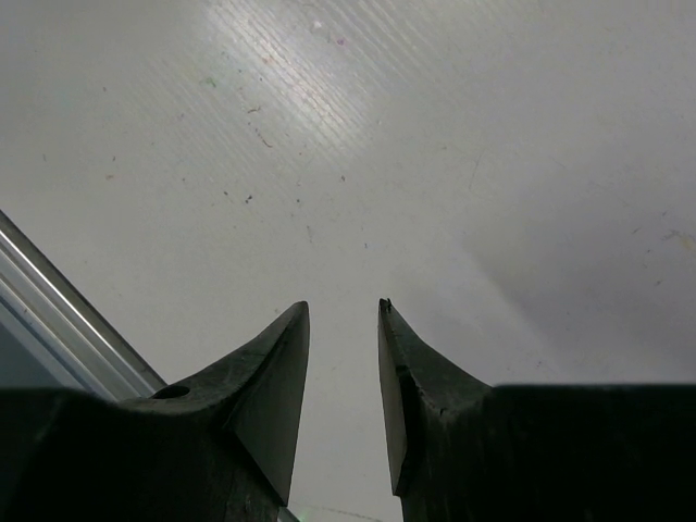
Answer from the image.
Looking at this photo, what's the depth of the point at [474, 189]? I need it in centimetres. Answer: 21.3
Tell me the distance between the camera and the point at [398, 247]. I need it in centimetres. Answer: 23.8
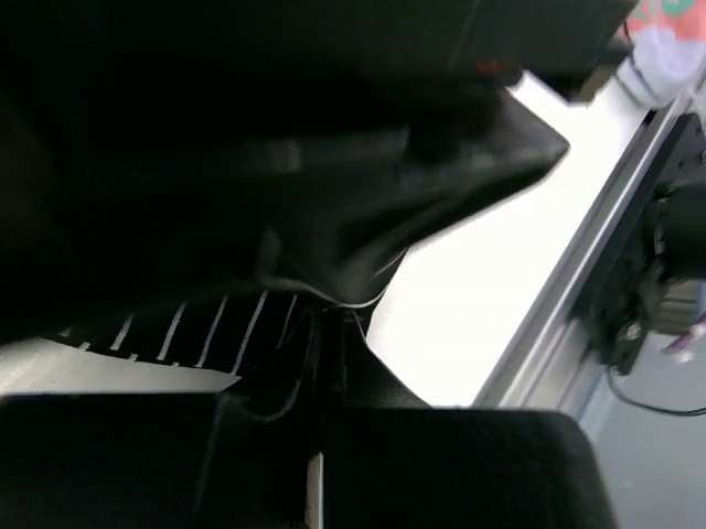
Looking at this photo, what's the depth of the point at [617, 351]? I need it in centimetres. Answer: 26.2
Tell me the distance between the camera and the point at [490, 236]. I need it in centimetres. Answer: 21.1
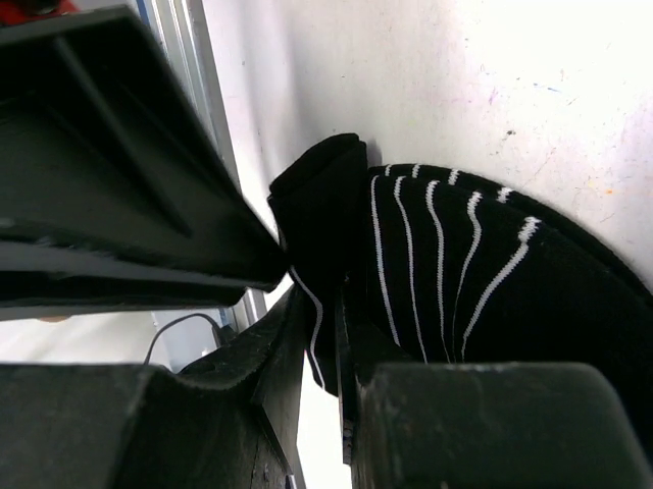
Looking at this photo, what's the depth of the point at [194, 131]? I need it in centimetres. Answer: 10.9
Tell me the distance between the camera and the point at [51, 142]. I need it in centimetres. Answer: 8.6
